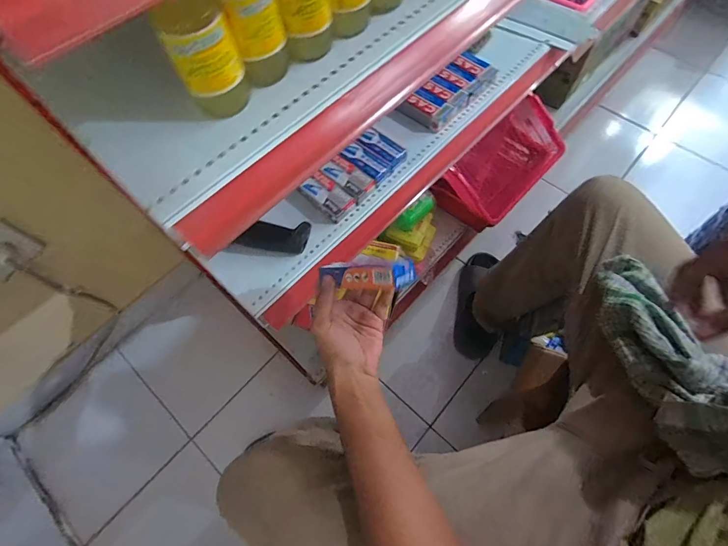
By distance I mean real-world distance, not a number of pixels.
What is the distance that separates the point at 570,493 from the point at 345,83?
1.508ft

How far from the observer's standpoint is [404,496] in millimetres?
330

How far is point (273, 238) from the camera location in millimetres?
549

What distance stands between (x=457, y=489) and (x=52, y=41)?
45.2 centimetres

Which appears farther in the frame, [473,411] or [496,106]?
[473,411]

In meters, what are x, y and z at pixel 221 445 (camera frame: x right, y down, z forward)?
(-0.343, 0.417, 0.888)

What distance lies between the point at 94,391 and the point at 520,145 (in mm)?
1289

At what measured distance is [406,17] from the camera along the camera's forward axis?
0.391m

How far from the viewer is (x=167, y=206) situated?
0.303 meters

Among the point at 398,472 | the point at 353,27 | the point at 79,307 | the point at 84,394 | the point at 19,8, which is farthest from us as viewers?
the point at 84,394

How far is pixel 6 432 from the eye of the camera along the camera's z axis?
34.55 inches

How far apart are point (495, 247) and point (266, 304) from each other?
0.814 meters

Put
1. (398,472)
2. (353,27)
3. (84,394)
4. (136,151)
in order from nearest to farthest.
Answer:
1. (136,151)
2. (398,472)
3. (353,27)
4. (84,394)

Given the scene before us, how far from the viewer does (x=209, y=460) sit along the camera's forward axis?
862mm

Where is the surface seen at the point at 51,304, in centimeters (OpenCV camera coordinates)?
(-65.7, 6.6, 77.5)

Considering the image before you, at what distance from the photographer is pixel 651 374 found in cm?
38.5

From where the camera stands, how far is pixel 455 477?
38.2 cm

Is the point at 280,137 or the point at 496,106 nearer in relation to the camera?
the point at 280,137

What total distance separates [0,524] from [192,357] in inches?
17.49

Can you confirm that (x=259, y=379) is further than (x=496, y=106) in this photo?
Yes

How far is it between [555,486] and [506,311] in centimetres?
47.4

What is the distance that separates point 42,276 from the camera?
2.249 ft

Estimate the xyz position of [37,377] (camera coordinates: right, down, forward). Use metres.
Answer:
(-0.775, 0.249, 0.873)
